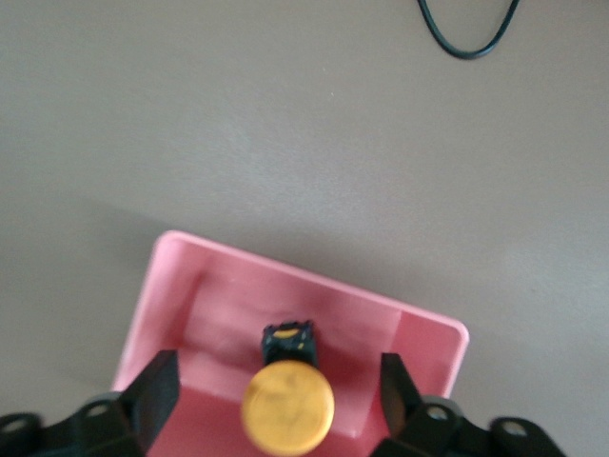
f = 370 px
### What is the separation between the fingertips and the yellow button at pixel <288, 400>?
Close to 0.6 in.

